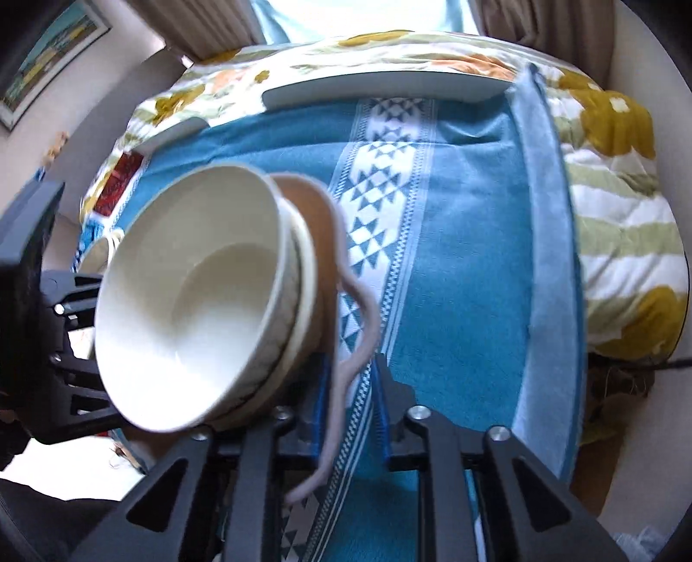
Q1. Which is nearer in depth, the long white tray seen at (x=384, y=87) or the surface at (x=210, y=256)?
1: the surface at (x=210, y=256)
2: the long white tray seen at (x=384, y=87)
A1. 1

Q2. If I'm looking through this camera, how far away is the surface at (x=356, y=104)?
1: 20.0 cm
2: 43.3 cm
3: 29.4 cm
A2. 1

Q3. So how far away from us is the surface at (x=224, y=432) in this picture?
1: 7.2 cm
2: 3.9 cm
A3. 1

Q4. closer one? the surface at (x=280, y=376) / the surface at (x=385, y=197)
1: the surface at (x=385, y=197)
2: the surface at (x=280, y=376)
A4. 2

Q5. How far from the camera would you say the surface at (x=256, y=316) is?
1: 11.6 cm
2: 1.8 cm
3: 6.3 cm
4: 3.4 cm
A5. 1

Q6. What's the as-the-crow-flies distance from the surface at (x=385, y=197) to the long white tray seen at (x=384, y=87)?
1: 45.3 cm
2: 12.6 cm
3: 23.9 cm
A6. 2

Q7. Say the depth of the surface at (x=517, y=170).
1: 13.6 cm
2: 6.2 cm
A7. 1

